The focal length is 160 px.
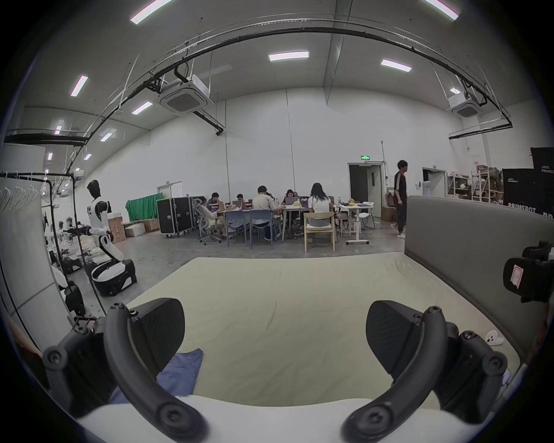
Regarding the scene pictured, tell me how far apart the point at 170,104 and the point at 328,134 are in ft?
17.024

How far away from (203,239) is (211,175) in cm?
320.9

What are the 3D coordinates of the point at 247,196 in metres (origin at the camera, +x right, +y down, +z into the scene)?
(-1.152, -0.993, 6.147)

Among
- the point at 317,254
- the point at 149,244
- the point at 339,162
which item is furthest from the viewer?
the point at 339,162

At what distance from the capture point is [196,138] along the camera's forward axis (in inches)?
235.97

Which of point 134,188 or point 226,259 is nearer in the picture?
point 226,259

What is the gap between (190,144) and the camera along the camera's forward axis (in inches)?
239.16

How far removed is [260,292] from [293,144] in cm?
577.7

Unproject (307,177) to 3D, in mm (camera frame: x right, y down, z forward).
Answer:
(1092, -1624, 5751)

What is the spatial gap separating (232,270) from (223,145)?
6.112m

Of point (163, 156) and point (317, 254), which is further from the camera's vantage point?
point (163, 156)

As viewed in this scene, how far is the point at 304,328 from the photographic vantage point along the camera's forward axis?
1.931ft

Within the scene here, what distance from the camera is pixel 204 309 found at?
28.56 inches

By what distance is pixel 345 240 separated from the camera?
11.238 feet

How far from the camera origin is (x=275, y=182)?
19.427 ft

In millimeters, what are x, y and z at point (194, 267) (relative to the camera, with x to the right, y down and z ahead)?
(-718, 397, 1283)

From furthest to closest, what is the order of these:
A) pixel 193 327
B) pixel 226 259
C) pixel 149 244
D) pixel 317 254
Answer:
pixel 149 244 > pixel 317 254 > pixel 226 259 > pixel 193 327

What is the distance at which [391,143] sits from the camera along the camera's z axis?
5053 mm

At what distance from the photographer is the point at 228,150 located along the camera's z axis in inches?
233.69

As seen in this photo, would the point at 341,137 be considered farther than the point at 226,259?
Yes

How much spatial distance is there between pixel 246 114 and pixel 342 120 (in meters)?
3.752

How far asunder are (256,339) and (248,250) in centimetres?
277.6

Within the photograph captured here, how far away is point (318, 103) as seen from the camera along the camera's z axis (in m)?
5.186
